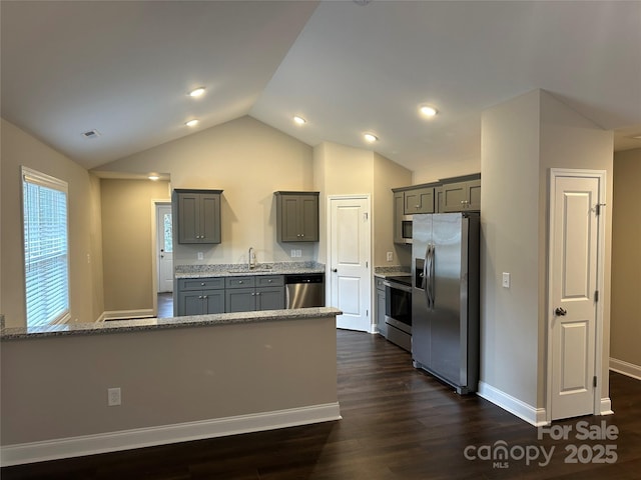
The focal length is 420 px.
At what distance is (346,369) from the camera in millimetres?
4848

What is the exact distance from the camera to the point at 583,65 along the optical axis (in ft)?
9.83

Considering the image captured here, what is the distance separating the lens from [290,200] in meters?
7.08

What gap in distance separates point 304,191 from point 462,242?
12.2 ft

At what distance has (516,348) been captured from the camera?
3.70m

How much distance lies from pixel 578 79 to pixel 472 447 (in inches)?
113

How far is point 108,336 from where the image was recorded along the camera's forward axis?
3.07 meters

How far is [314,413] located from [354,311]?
3.23m

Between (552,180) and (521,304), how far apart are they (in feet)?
3.54

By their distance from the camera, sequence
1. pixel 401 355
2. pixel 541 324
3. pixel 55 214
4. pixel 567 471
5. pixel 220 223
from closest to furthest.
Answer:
pixel 567 471, pixel 541 324, pixel 55 214, pixel 401 355, pixel 220 223

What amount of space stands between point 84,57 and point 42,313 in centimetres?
250

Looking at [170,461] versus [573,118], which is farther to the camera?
[573,118]

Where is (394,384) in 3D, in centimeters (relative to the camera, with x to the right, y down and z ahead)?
(77, 151, 438)

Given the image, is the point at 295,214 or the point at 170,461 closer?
the point at 170,461

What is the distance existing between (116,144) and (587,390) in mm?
5761

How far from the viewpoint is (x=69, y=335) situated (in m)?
2.99

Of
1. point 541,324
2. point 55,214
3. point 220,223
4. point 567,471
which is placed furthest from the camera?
point 220,223

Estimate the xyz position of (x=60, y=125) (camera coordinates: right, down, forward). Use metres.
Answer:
(-2.30, -1.01, 3.72)

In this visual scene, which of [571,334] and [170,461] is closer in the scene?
[170,461]

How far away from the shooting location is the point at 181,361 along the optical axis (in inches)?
127

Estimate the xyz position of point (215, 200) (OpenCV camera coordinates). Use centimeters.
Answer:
(-167, -63, 672)

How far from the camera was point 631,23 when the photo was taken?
253 centimetres

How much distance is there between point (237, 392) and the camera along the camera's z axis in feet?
11.0
